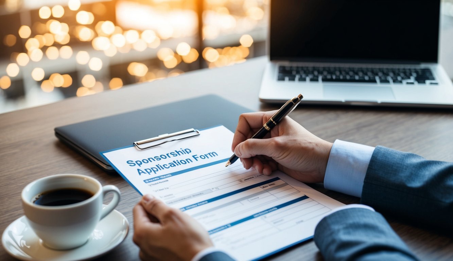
How wide is the pen at (272, 122), for grasping purposes? In cm, please. A rough figure will do.
Answer:
The width across the pen at (272, 122) works out to 1 cm.
How wide is the coffee cup at (66, 208), for grasping purposes? In cm, please. A rough figure will do.
Answer:
The width across the coffee cup at (66, 208) works out to 11 cm.
How wide is the white dress shirt cuff at (347, 167), for grasping purposes? In cm, please. A rough figure will do.
Answer:
The width across the white dress shirt cuff at (347, 167) works out to 7 cm.
how far away is the coffee cup at (66, 208) from the camera in this shot
In cm, please. A rough figure will do.
Answer:
The distance from the camera to the coffee cup at (66, 208) is 71 cm.
How long is the silver clipboard clip? In cm, please. A rough figure will do.
Answer:
Based on the photo, the length of the silver clipboard clip is estimated at 10 cm.
